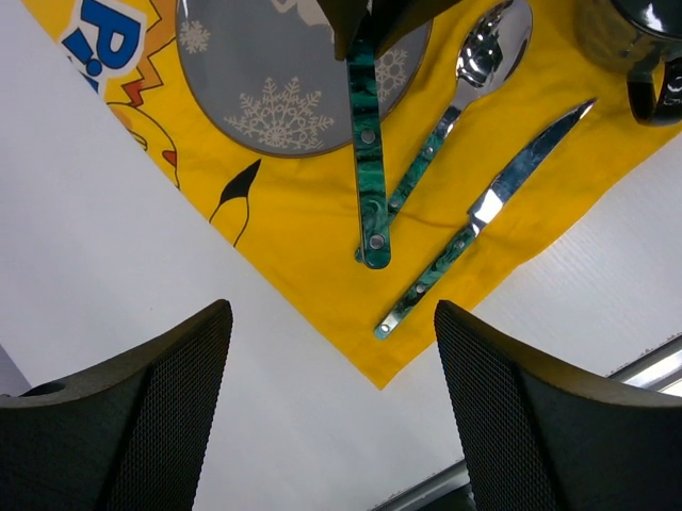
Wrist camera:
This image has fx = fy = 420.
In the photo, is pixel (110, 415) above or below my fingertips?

below

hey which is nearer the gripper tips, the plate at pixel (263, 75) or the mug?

mug

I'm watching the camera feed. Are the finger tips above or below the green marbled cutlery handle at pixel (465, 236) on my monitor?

below

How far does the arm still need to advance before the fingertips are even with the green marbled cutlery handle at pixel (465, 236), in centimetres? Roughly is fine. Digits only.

13

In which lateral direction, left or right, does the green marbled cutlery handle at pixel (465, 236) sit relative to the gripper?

right

